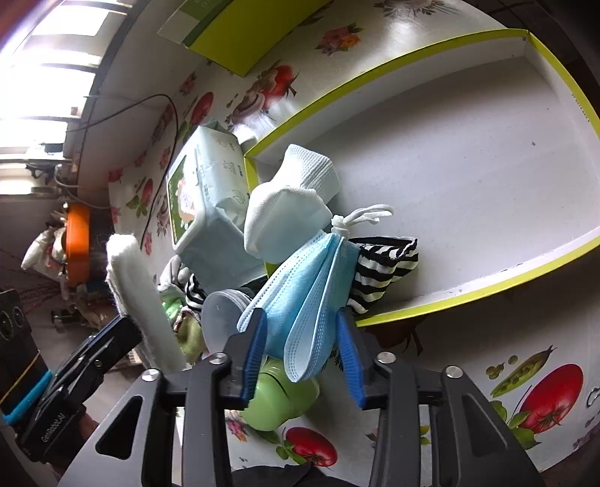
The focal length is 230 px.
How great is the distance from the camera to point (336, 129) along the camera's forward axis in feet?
0.548

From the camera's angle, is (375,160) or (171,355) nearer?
(171,355)

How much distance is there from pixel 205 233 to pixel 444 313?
0.187m

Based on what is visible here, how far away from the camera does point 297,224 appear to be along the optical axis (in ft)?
0.450

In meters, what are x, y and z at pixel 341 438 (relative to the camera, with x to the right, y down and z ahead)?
(0.041, 0.181, 0.170)

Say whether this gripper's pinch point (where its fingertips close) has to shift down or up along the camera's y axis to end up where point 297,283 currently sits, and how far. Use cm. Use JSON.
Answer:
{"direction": "up", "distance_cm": 2.2}

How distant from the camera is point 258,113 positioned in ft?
0.740

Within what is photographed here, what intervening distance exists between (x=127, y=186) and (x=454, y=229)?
0.670 metres

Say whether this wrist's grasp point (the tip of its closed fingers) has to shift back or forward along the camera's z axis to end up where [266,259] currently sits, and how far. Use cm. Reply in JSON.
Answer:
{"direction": "forward", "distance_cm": 2.5}

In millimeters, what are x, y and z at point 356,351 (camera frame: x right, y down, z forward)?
(21, 37, 79)

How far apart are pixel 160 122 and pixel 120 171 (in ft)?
0.618

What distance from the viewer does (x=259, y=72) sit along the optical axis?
0.750ft

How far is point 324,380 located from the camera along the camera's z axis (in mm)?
182

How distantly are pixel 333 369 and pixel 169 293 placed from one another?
8.85 inches

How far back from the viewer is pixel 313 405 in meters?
0.189

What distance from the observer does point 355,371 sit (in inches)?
2.90

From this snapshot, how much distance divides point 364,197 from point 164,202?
36.7 centimetres

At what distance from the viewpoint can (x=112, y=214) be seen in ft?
1.426

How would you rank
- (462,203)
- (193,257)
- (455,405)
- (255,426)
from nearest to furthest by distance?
1. (455,405)
2. (462,203)
3. (255,426)
4. (193,257)

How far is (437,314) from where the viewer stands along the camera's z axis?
0.429 feet

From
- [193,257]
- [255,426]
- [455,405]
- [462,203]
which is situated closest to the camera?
[455,405]

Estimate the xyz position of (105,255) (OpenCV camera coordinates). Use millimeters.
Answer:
(-609, 3, 532)

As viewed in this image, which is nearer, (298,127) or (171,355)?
(171,355)

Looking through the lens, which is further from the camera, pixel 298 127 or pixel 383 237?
pixel 298 127

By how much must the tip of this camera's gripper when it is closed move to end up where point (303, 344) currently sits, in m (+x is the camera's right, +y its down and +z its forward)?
(0.001, 0.009, -0.018)

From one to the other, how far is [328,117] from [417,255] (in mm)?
122

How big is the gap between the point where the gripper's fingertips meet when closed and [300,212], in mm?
61
